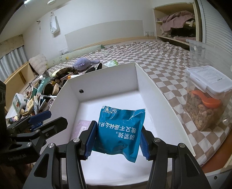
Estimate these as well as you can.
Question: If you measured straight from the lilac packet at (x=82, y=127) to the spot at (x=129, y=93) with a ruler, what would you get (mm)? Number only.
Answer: 208

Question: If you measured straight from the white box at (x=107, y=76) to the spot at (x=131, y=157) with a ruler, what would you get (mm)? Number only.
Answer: 271

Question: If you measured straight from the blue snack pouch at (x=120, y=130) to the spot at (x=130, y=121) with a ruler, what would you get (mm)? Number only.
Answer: 16

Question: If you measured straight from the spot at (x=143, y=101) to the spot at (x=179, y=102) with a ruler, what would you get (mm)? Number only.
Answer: 138

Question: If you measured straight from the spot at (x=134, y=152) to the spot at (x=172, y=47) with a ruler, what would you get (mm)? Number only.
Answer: 1051

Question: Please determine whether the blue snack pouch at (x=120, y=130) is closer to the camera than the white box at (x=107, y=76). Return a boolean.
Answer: True

